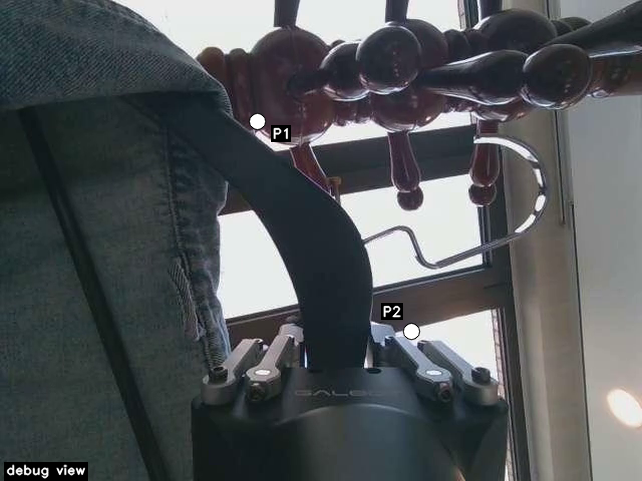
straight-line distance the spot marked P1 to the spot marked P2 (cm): 128.1
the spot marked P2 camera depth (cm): 143.5
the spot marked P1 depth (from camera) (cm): 28.8
